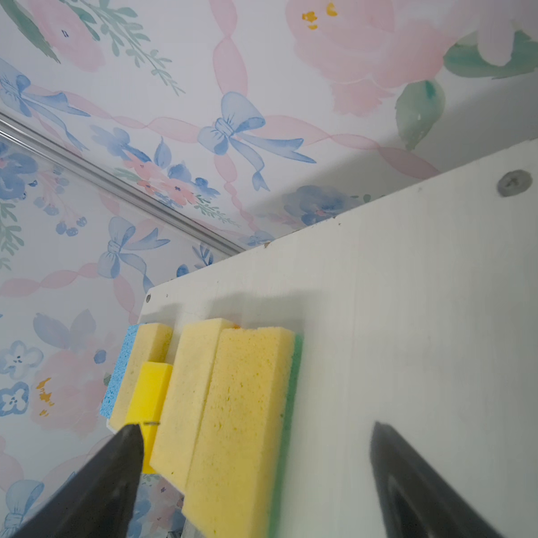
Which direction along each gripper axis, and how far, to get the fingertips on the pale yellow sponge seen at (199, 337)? left 1.9 inches, down 3.3 inches, forward 6.0 inches
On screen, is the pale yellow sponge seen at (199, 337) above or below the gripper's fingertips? above
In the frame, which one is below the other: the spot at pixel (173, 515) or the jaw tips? the spot at pixel (173, 515)
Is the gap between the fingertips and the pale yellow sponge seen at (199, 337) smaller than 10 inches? yes
